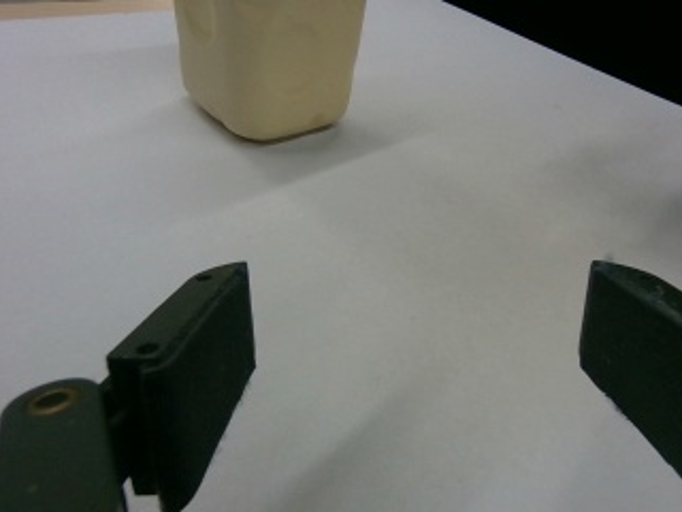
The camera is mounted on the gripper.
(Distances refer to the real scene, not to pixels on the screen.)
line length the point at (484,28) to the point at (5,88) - 48.5 cm.
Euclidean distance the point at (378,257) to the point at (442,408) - 7.9 cm.
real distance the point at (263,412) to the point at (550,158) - 26.9 cm.
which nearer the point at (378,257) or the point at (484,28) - The point at (378,257).
